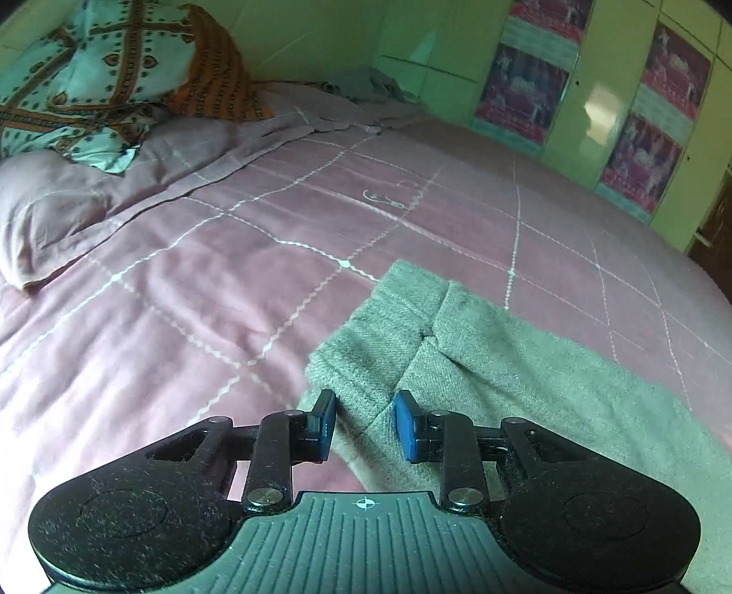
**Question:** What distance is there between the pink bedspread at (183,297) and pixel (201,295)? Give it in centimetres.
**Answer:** 1.4 centimetres or so.

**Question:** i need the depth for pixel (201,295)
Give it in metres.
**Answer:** I'd estimate 0.237 metres.

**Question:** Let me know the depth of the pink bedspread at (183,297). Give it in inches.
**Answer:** Somewhere near 9.1 inches.

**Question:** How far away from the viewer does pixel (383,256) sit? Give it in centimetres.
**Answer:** That's 33.2 centimetres.

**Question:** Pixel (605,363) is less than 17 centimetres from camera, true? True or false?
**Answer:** false

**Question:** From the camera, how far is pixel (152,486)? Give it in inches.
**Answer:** Roughly 2.2 inches.

